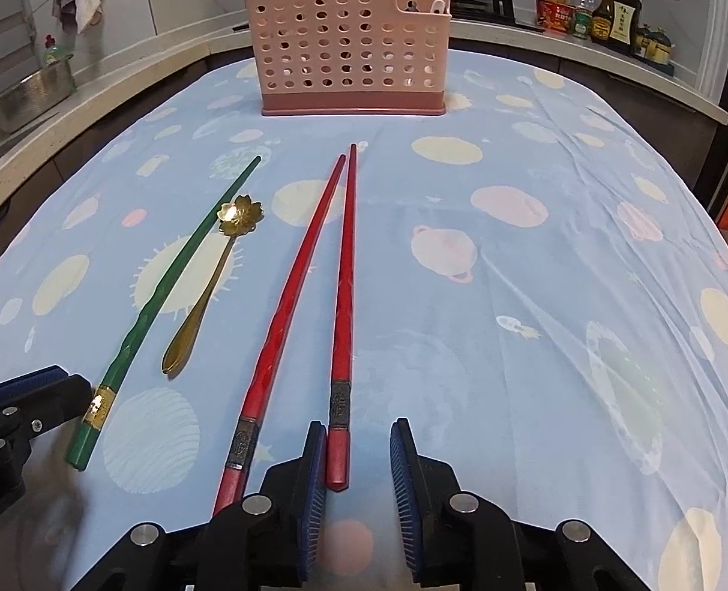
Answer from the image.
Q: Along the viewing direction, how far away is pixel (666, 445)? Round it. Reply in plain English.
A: The depth is 11 cm.
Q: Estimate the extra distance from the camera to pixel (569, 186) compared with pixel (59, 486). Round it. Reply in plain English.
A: Pixel (569, 186) is farther by 13 cm.
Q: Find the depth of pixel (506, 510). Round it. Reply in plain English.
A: The depth is 10 cm.
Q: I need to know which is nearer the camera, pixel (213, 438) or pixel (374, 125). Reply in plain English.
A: Pixel (213, 438) is nearer the lens.
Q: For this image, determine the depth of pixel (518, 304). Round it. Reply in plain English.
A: Somewhere near 16 cm.
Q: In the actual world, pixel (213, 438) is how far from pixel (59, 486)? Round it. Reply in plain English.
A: ~8 cm
